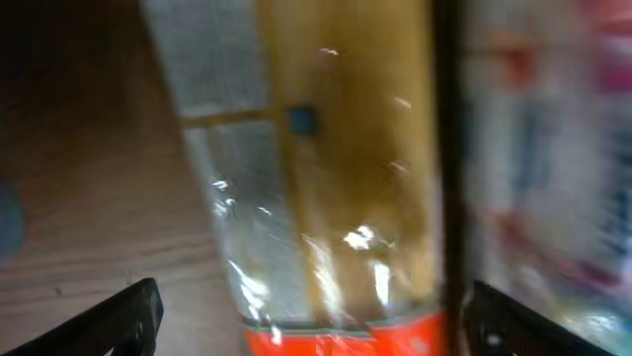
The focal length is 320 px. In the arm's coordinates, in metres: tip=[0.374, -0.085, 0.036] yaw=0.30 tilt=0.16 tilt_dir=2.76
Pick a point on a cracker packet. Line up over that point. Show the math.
Cracker packet: pixel (336, 188)
Spot straight below the gripper: (318, 262)
Gap right in the image: about 0.005 m
Gap up in the image: about 0.028 m
Image right, in the arm's axes = (cos(yaw), sin(yaw)) = (cos(0.30), sin(0.30)) = (0.955, 0.296)
Image up, in the arm's axes = (-sin(yaw), cos(yaw)) = (-0.296, 0.955)
Move = gap right * image right + gap up * image up = 0.005 * (0.955, 0.296) + 0.028 * (-0.296, 0.955) = (-0.004, 0.028) m
Goal = tip + move = (0.374, -0.085) + (-0.004, 0.028) = (0.370, -0.057) m
Distance to move = sqrt((-0.004)^2 + 0.028^2) = 0.028 m
Lined up before moving (within 0.02 m)? 0.028 >= 0.02, so no
